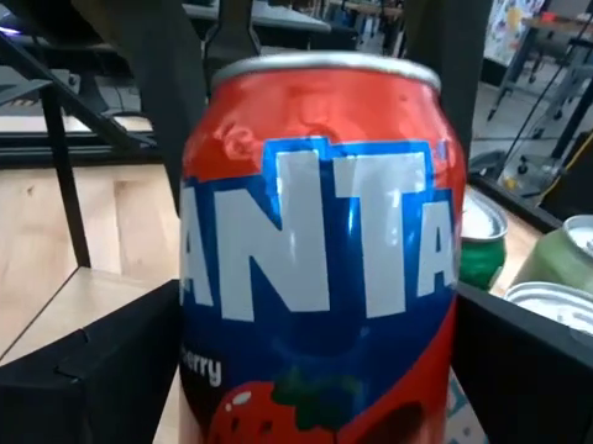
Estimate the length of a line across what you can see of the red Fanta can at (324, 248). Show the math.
Physical size ≈ 5.8 cm
Opposite edges: (181, 247), (458, 249)
Apparent size = √((458 - 181)² + (249 - 247)²) = 277 px
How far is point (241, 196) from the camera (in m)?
0.07
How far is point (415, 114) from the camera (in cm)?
7.7
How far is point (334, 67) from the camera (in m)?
0.07
